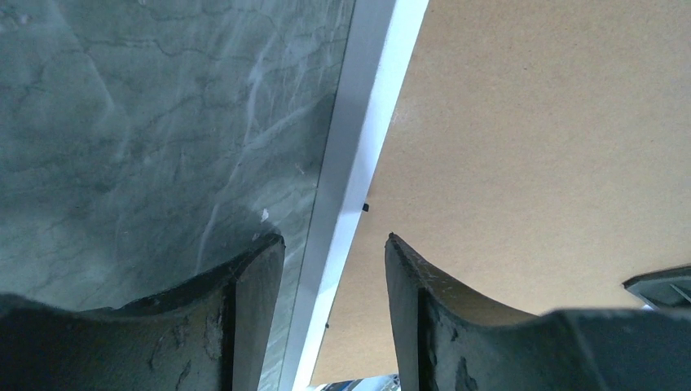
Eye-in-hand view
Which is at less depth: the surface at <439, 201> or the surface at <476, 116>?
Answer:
the surface at <476, 116>
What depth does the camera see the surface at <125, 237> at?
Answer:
Somewhere near 9.8 centimetres.
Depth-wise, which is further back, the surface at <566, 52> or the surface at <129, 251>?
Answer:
The farther one is the surface at <566, 52>.
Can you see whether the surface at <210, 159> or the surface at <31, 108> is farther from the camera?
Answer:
It would be the surface at <210, 159>.
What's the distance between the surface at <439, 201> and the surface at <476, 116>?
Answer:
approx 4.7 centimetres
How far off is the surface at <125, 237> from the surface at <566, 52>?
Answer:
The distance is about 17.6 centimetres.
